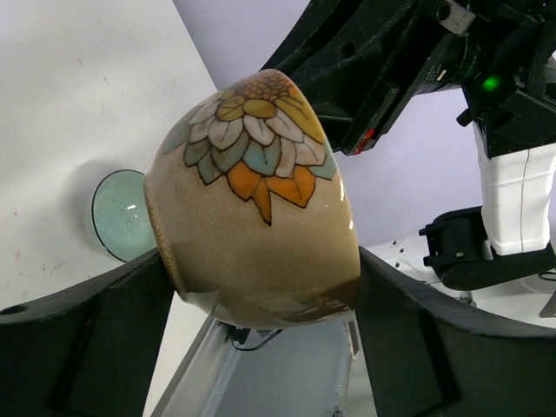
> What is the distance between the camera and the flowered beige bowl near <249, 212>? Give it in meters.
approximately 0.105m
> How much is the width of the flowered beige bowl near <249, 212>? Give it in meters.
approximately 0.066m
